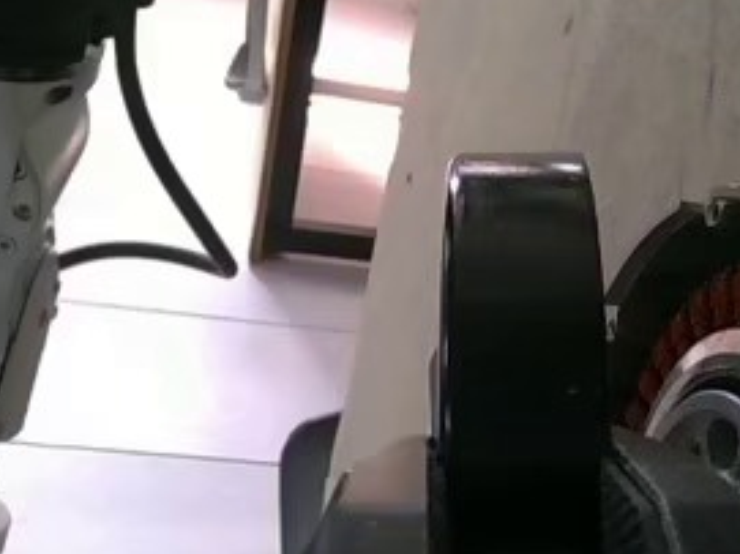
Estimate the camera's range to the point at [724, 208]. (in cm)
About 14.7 cm.
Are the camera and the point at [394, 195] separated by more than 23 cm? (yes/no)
yes
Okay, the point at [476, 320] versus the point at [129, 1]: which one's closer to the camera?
The point at [476, 320] is closer to the camera.
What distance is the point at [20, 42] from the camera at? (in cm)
I'd estimate 24.1 cm.
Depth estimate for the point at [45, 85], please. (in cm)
Roughly 25.0 cm from the viewpoint.
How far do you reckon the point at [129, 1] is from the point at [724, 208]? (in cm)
15.5 cm
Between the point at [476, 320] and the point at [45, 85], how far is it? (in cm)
Straight line: 18.3 cm.
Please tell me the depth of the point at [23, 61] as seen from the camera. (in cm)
Estimated at 24.4 cm.
